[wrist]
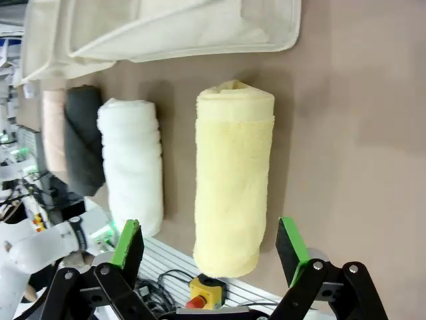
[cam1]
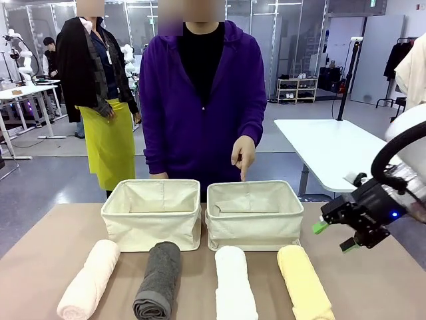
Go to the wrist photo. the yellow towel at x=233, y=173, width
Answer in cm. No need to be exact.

7 cm.

